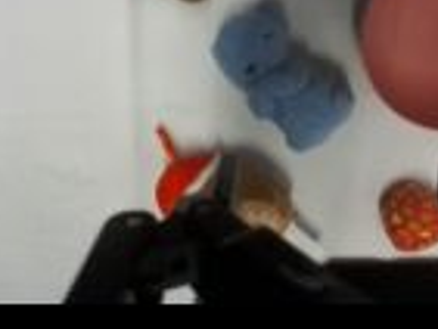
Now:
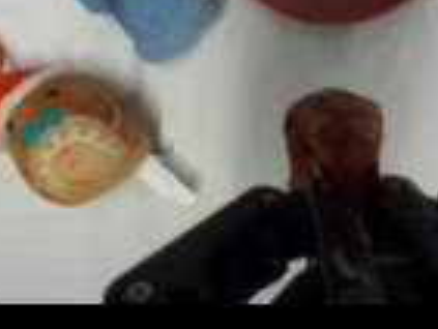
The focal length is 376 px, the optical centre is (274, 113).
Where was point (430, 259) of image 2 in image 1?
on the gripper
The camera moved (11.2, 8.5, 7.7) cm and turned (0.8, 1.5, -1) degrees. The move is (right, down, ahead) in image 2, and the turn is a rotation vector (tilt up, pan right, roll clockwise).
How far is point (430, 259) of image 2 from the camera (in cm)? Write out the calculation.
In image 1: it moves with the camera, so can't triangulate
Estimated depth ≈ 8.0 cm
